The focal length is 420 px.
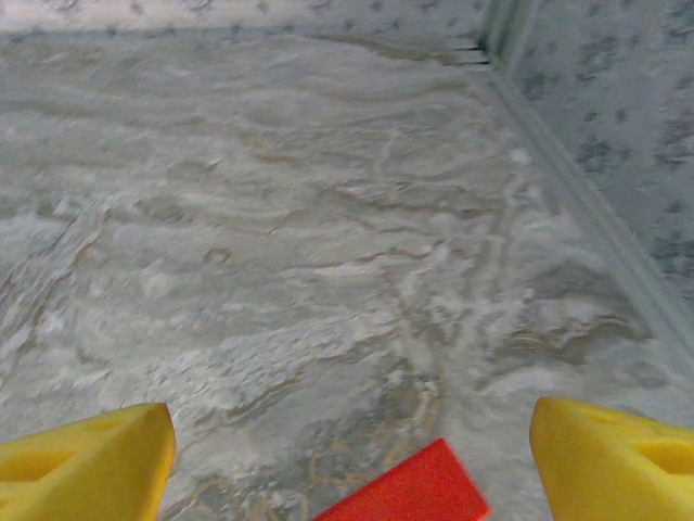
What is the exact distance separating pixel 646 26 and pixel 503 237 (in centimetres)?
21.6

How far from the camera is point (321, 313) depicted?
0.227 meters

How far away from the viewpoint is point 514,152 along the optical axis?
12.82 inches

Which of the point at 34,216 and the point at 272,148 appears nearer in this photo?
the point at 34,216

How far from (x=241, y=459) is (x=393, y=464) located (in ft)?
0.215

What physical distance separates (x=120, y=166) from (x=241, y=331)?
0.154 metres

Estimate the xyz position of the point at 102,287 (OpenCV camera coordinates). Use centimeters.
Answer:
(-13.2, 1.4, 22.6)

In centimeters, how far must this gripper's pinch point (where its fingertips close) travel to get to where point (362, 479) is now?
10.3

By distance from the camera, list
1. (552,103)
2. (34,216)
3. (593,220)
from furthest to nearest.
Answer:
(552,103) → (593,220) → (34,216)

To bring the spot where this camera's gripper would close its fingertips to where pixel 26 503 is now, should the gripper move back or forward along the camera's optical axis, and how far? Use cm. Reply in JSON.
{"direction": "back", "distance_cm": 3.6}

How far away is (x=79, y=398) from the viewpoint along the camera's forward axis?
0.623 ft

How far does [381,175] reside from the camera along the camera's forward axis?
29.8cm

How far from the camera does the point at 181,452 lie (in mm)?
180

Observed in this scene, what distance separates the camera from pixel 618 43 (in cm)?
34.7

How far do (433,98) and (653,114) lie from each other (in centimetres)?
16.9

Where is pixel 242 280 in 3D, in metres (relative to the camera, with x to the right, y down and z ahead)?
(-0.059, 0.011, 0.235)

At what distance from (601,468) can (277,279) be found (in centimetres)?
18.9

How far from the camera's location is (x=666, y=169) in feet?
1.044

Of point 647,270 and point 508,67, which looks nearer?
point 647,270

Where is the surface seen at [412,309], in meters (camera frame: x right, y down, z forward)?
(0.035, 0.027, 0.233)

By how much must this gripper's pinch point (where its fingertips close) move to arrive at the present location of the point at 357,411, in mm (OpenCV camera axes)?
(3, 35, 103)

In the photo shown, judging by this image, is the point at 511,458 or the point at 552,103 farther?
the point at 552,103

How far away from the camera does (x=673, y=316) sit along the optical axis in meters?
0.244

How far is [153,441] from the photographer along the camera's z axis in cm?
8.6

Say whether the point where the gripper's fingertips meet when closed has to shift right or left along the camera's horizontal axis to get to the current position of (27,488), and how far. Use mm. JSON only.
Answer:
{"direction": "left", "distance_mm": 47}

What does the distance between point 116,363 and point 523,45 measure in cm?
49.2

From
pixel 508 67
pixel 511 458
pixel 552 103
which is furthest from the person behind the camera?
pixel 508 67
